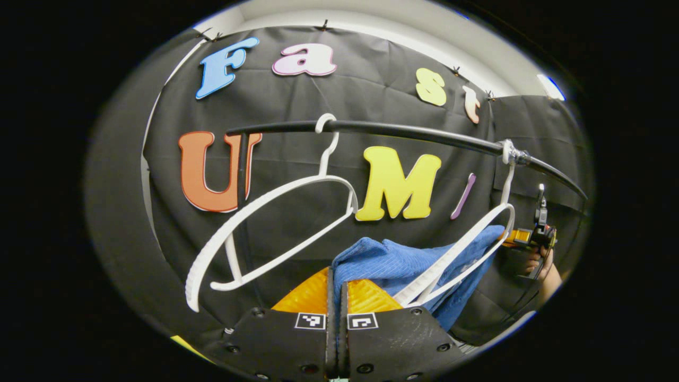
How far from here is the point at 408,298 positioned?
90 millimetres

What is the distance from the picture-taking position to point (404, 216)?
0.602 metres

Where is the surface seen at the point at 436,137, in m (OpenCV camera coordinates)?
(0.104, -0.068, 0.148)

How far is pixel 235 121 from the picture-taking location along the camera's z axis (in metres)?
0.386

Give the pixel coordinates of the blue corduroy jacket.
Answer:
[403, 260]

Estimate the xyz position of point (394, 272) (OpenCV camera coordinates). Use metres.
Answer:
(0.046, 0.073, 0.119)

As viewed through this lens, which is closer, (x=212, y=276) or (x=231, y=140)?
(x=231, y=140)

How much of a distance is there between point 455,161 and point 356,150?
0.462 metres

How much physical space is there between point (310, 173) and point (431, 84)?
645mm

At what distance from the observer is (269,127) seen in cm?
21.2

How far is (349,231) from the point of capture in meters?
0.552

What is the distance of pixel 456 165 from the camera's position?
597 mm

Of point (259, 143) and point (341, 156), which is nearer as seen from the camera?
point (259, 143)

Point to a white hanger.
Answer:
[466, 244]

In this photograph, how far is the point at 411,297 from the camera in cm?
9.1

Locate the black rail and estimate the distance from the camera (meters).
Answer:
(414, 132), 0.155 meters

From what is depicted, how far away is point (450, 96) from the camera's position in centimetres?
49.8

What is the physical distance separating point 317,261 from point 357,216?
0.757ft

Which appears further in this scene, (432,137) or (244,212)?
(432,137)

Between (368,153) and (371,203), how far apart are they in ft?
0.609
